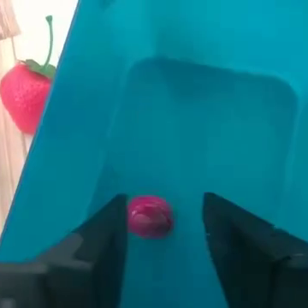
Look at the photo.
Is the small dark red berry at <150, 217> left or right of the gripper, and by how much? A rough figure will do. Left 5 mm
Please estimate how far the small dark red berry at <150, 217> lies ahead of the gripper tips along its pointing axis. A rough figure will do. 30 mm
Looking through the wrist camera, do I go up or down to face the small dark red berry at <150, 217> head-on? Down
